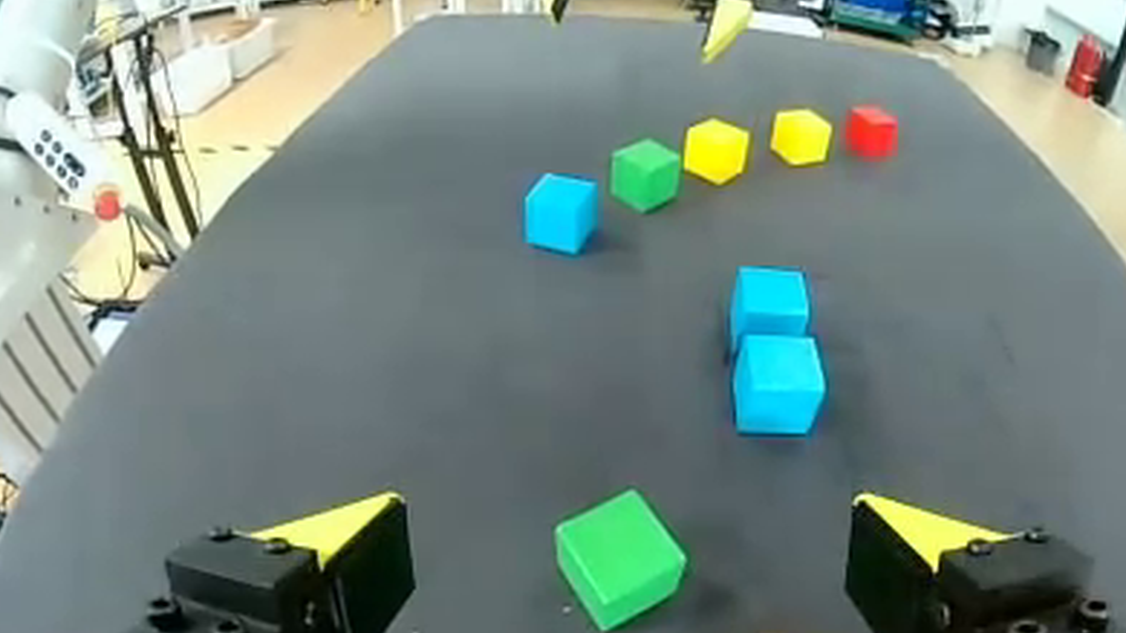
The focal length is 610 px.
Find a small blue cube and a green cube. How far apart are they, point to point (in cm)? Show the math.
Small blue cube: pixel (778, 368), depth ≈ 23.6 cm
Green cube: pixel (648, 169), depth ≈ 35.3 cm
Offset across the image ≈ 11.4 cm
Depth offset = 35.3 - 23.6 = 11.7 cm
Straight-line distance = √(offset across the image² + depth offset²) = √(11.4² + 11.7²) = 16.3 cm
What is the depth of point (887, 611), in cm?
8.2
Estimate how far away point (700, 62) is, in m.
0.589
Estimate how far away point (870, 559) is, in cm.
9.1
